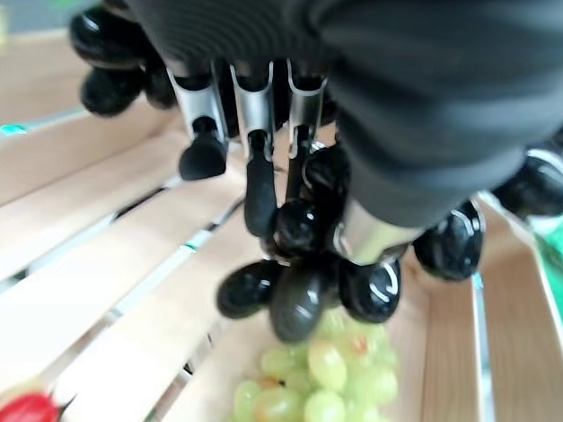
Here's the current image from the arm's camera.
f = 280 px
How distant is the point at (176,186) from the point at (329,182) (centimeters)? 21.5 cm
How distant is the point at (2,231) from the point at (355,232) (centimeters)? 24.1 cm
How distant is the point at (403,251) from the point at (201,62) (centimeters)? 9.3 cm
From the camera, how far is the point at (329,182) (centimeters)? 10.5 cm
